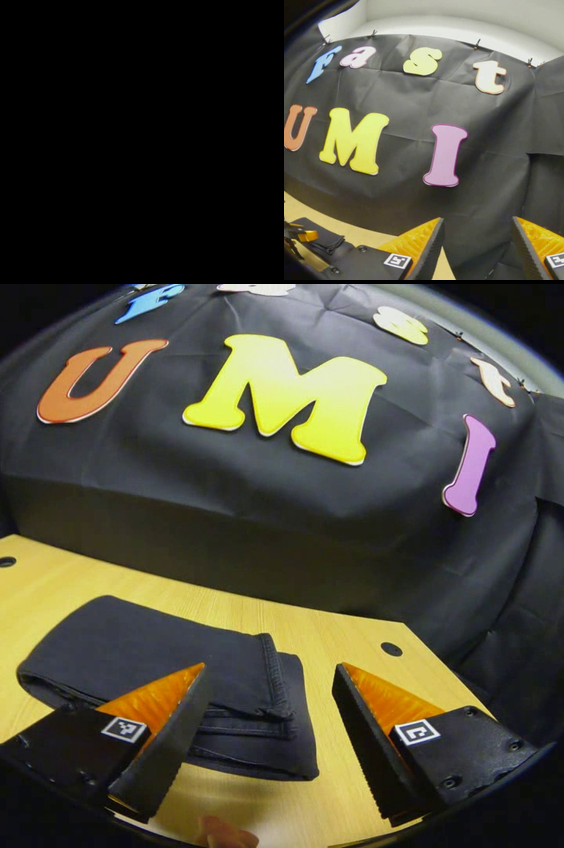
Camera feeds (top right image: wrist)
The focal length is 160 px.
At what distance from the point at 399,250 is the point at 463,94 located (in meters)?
0.802

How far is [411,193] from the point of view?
699 mm

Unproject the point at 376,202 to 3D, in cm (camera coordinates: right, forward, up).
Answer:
(-24.8, 69.4, -32.2)

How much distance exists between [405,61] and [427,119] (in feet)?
1.353

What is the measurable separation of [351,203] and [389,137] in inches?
16.63

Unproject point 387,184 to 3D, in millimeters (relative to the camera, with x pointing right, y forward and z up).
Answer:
(-178, 702, -221)

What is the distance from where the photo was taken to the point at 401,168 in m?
0.713

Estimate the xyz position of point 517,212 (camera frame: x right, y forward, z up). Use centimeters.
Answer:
(48.6, 65.4, -43.6)

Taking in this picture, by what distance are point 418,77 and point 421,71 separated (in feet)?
0.139

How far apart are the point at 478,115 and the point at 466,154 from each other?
22.4 cm

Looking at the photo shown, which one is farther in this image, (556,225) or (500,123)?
(500,123)

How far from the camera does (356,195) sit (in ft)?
2.298

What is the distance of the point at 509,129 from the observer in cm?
74.8

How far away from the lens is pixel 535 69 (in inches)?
29.90

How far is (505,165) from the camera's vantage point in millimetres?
715

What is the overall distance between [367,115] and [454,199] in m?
0.625

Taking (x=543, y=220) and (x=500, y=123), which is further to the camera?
(x=500, y=123)

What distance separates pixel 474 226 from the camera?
2.191ft

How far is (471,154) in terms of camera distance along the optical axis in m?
0.722

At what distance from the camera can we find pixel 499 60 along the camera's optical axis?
805 mm

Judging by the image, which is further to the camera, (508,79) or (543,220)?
(508,79)
